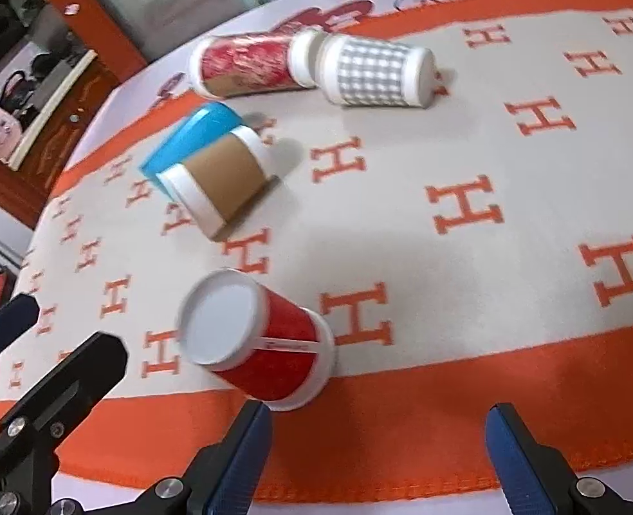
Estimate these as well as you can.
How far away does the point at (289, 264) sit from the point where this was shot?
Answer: 28.9 cm.
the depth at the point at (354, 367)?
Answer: 22.8 cm.
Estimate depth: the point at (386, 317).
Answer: 23.6 cm.
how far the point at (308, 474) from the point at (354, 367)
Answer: 7.0 cm.
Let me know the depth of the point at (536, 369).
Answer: 18.1 cm.
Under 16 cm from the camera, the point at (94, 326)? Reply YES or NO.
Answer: NO.
